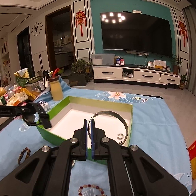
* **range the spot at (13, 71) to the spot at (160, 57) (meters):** 4.74
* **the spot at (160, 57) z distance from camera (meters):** 1.64
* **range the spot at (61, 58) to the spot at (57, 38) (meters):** 1.43
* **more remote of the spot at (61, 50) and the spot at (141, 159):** spot at (61, 50)
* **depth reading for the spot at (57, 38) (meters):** 3.37
